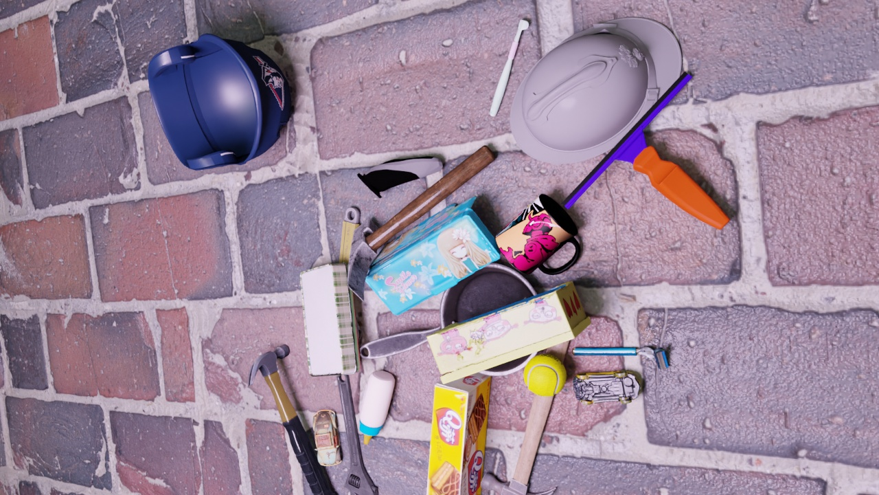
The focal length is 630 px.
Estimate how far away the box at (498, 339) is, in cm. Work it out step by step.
Endpoints: (434, 359), (582, 305)
Physical span ≈ 23.9 cm
Span in the image = sqrt((582 - 434)^2 + (359 - 305)^2) = 158 px
Depth = focal length * physical span / span in the image = 630 * 23.9 / 158 = 95.3 cm
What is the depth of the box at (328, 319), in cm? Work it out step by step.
Endpoints: (323, 265), (334, 375)
Physical span ≈ 20.5 cm
Span in the image = sqrt((334 - 323)^2 + (375 - 265)^2) = 111 px
Depth = focal length * physical span / span in the image = 630 * 20.5 / 111 = 116.4 cm
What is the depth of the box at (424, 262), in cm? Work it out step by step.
Endpoints: (372, 290), (486, 226)
Physical span ≈ 22.2 cm
Span in the image = sqrt((486 - 372)^2 + (290 - 226)^2) = 131 px
Depth = focal length * physical span / span in the image = 630 * 22.2 / 131 = 106.8 cm
